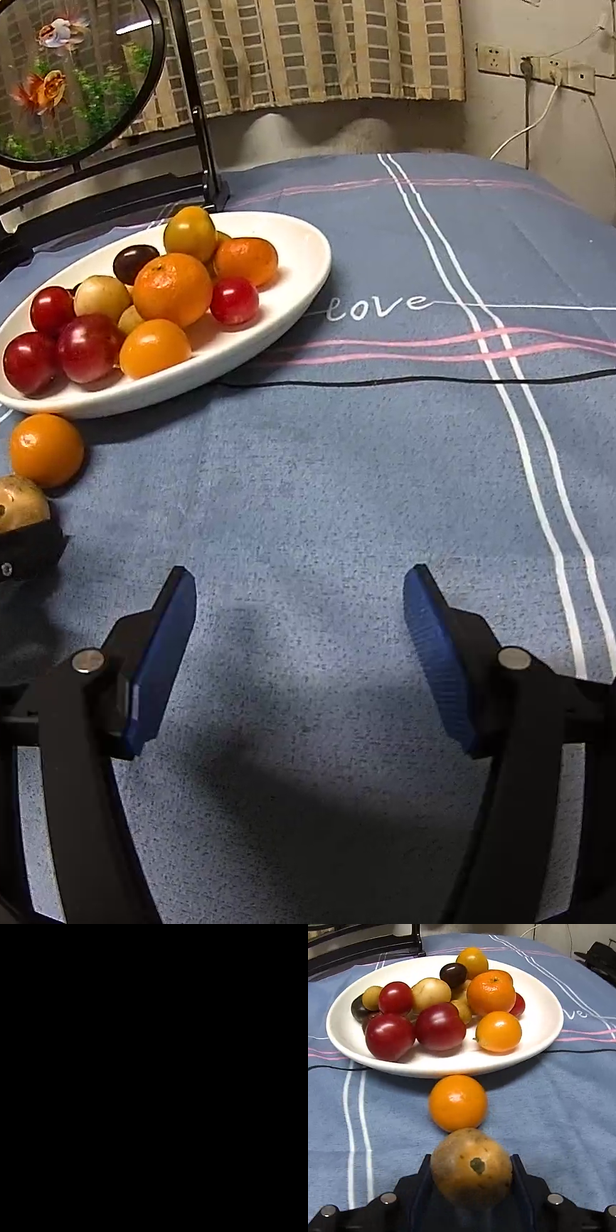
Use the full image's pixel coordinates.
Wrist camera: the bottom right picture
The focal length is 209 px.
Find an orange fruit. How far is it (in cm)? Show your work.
Pixel: (457, 1103)
Opposite edges: (428, 1108), (487, 1097)
Apparent span = √((487 − 428)² + (1108 − 1097)²) = 60 px
Physical span ≈ 3.6 cm
Distance from the camera = focal length × physical span ÷ apparent span = 209 × 3.6 ÷ 60 = 12.5 cm
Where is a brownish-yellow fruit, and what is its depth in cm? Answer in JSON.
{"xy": [471, 1169], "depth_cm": 9.9}
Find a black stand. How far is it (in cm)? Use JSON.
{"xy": [347, 952], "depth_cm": 29.4}
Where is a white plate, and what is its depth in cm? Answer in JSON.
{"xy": [542, 1003], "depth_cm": 21.6}
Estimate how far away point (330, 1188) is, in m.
0.109
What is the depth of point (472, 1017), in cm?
20.4
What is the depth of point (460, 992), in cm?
18.9
